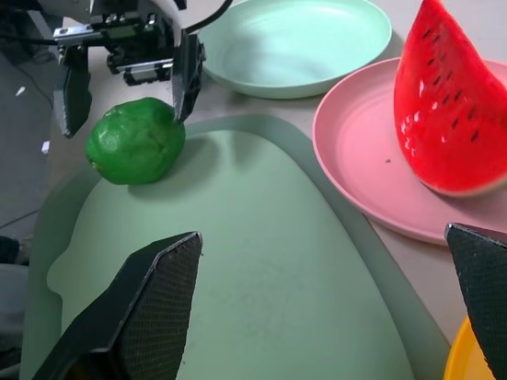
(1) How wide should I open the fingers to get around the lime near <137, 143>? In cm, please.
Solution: 6.8 cm
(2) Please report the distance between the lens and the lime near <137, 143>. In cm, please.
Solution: 24.5 cm
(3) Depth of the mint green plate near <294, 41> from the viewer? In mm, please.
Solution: 382 mm
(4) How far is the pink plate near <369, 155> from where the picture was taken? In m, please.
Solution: 0.268 m
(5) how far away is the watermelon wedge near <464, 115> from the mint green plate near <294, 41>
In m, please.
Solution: 0.237 m
